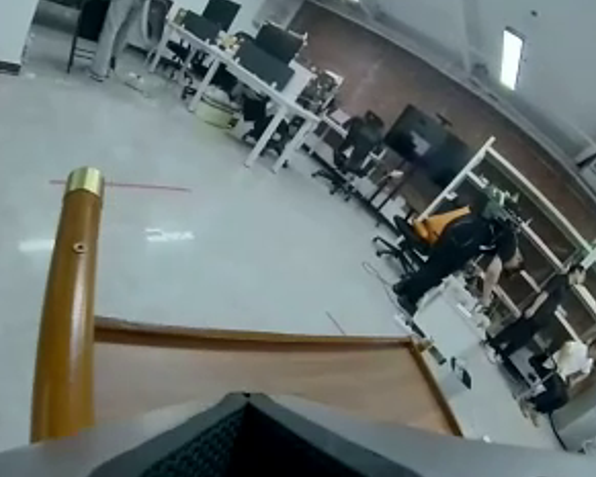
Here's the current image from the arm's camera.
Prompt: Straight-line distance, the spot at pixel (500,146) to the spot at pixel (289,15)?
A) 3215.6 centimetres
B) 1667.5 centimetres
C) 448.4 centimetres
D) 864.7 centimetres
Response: C) 448.4 centimetres

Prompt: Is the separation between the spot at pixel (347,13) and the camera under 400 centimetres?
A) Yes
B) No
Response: B) No

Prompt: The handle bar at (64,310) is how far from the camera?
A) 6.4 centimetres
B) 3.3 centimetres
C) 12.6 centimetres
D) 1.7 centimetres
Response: C) 12.6 centimetres

